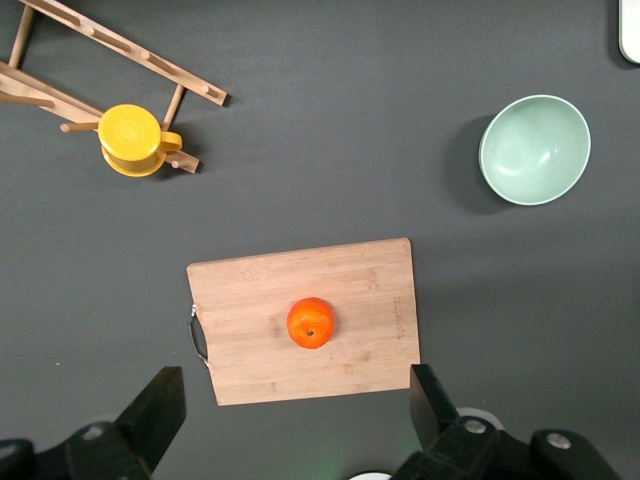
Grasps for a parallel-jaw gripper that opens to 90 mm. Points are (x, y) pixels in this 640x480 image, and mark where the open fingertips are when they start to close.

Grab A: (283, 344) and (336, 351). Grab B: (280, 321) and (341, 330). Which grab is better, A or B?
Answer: B

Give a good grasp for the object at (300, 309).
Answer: [[281, 316], [341, 325]]

